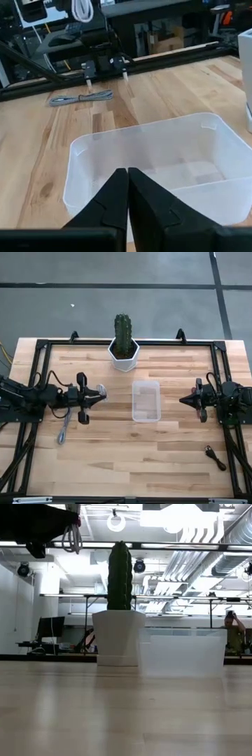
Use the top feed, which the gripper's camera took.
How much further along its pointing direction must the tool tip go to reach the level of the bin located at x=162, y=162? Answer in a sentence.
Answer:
In the pointing direction, the distance still to close between the jaws and the bin located at x=162, y=162 is 22.2 cm.
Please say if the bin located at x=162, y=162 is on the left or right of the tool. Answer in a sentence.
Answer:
The lateral correction needed for the bin located at x=162, y=162 is to the right.
